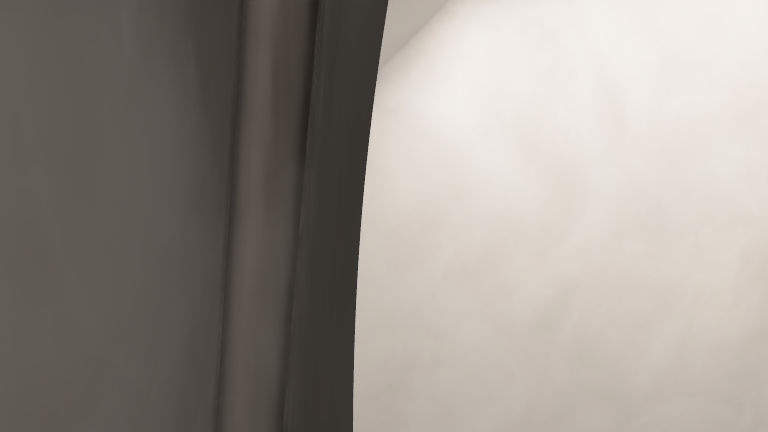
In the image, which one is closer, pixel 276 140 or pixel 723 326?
pixel 276 140

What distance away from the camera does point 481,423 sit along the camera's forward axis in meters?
1.036

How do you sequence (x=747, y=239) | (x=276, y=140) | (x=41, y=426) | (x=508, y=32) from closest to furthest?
(x=41, y=426) → (x=276, y=140) → (x=508, y=32) → (x=747, y=239)

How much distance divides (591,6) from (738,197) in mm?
708

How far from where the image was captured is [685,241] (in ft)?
3.603

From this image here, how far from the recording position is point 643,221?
106.1cm

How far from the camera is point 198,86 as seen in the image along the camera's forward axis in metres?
0.526

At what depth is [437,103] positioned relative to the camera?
0.903 metres

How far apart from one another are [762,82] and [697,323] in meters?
0.706

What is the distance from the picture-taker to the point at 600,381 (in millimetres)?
1098

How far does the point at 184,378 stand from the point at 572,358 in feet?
3.166

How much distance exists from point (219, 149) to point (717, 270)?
137.2 cm

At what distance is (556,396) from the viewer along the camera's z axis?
107.4 centimetres

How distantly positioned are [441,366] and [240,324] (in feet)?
1.654

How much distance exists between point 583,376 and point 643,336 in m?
0.213

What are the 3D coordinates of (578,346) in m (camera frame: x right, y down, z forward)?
(0.536, 0.359, 1.068)

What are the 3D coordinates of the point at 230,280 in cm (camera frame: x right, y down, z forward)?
(-34.0, 14.3, 85.8)

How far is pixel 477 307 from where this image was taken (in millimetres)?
990

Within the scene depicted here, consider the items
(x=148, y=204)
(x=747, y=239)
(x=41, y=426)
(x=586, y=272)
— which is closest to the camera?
(x=41, y=426)

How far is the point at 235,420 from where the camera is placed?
2.950ft

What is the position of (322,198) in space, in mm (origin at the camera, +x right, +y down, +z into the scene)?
(-9, -3, 57)

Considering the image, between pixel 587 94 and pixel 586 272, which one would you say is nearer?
pixel 587 94

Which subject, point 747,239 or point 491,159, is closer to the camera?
point 491,159
